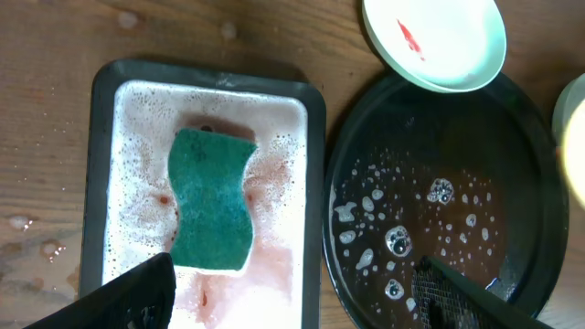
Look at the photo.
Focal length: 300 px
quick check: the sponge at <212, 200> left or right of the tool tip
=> left
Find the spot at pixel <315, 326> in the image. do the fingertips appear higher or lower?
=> higher
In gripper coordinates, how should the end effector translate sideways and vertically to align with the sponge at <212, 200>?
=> 2.7 in to the left, then 2.6 in down
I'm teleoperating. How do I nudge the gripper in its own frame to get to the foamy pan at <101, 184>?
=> 6.2 in to the left, then 1.9 in down, then 5.5 in forward
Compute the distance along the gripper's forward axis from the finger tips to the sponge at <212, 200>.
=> approximately 5.6 in
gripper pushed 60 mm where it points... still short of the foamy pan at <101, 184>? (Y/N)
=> Y
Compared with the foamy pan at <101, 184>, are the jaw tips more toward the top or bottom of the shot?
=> bottom
